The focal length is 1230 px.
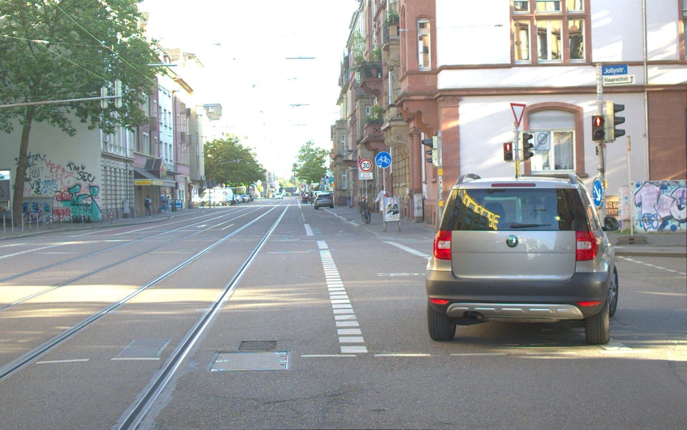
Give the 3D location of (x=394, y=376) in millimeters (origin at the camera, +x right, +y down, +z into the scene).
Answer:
(443, 1364, 10179)

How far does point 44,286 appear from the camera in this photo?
837 inches

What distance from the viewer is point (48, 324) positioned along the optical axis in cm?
1474

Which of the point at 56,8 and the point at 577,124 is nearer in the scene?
the point at 577,124

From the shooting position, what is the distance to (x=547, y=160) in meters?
42.8

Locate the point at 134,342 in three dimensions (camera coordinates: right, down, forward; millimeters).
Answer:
(-2124, 1342, 12590)

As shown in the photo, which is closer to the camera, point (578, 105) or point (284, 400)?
point (284, 400)

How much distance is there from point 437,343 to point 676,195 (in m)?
27.4

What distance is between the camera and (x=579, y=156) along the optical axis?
42.8 metres

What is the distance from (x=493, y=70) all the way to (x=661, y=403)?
3376 cm

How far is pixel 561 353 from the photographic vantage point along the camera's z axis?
11556 millimetres

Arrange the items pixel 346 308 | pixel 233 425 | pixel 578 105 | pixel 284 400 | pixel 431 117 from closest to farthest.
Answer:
pixel 233 425
pixel 284 400
pixel 346 308
pixel 578 105
pixel 431 117

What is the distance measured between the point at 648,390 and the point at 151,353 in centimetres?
468

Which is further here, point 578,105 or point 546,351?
point 578,105

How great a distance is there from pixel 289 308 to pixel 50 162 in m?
63.9

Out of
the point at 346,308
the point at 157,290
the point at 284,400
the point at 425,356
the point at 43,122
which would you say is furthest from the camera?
the point at 43,122

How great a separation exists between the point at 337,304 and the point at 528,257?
525cm

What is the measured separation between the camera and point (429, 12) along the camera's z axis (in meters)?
43.6

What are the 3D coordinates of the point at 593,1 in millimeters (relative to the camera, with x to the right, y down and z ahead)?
(8705, -7159, 42383)

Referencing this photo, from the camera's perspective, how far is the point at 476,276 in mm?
11514

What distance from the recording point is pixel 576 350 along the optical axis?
11.8 m

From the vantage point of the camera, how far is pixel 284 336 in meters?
12.9

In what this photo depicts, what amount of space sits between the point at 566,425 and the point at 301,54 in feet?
198
